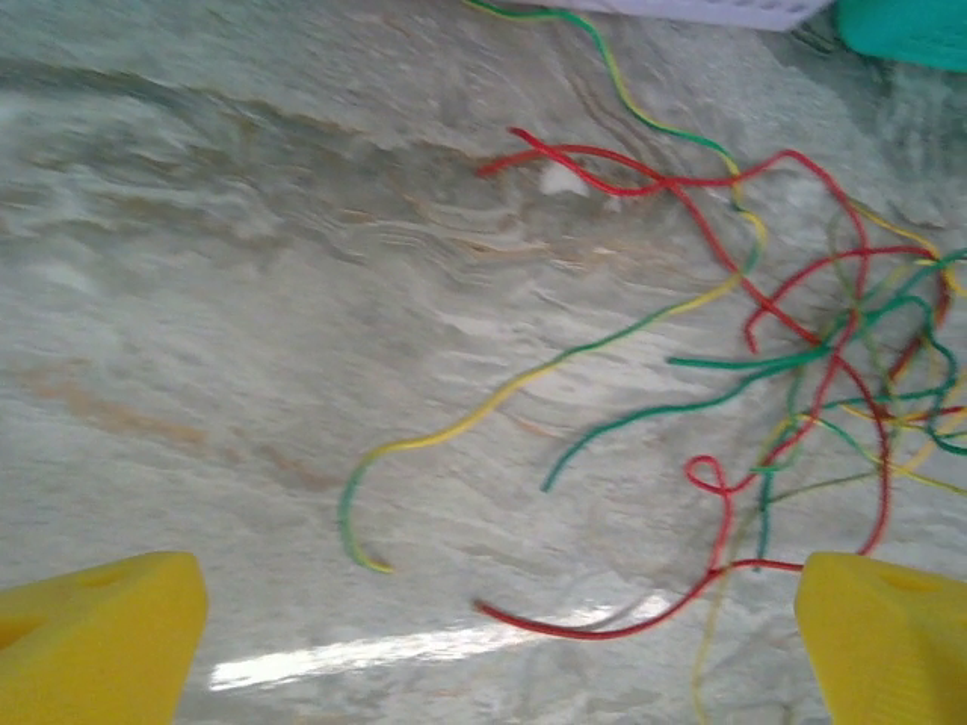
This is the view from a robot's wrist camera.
Operator: In which direction and by how much should the end effector translate sideways to align with the teal basket @ <914, 30>?
Robot: 19.4 cm to the right
Operator: Which direction along the image's vertical axis must the gripper shift to point at the teal basket @ <914, 30>?
Robot: up
Operator: Measured only along the gripper's pointing direction, how far away from the fingertips is the teal basket @ <914, 30>?
Robot: 24.9 cm
